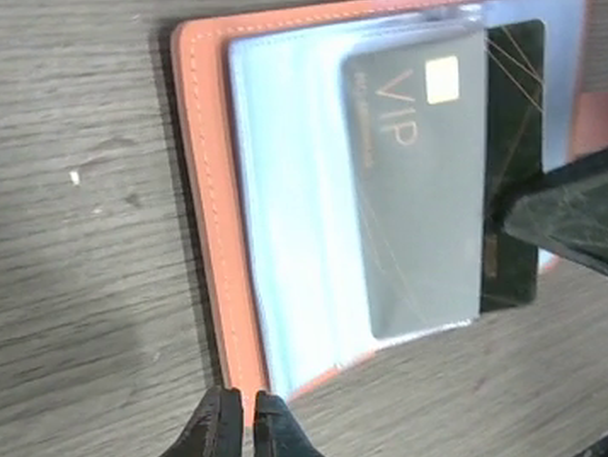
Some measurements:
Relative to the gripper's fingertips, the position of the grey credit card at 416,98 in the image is higher.
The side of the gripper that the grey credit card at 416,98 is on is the right.
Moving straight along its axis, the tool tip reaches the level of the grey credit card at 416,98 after 3.1 inches.
